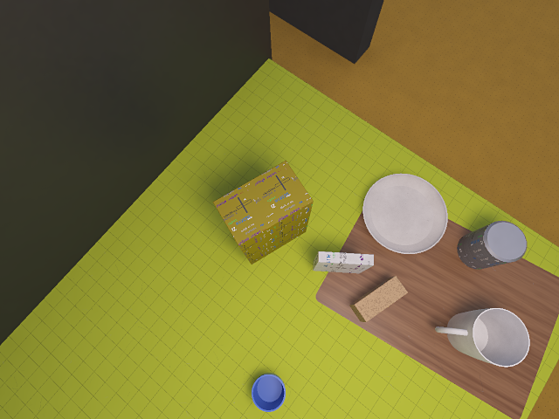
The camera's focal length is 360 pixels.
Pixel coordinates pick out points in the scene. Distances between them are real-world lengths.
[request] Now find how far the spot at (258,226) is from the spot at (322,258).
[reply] Approximately 138 millimetres.
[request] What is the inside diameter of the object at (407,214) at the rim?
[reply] Approximately 166 millimetres.
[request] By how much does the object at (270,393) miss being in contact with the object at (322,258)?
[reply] Approximately 202 millimetres.
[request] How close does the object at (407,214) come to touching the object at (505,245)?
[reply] Approximately 37 millimetres.
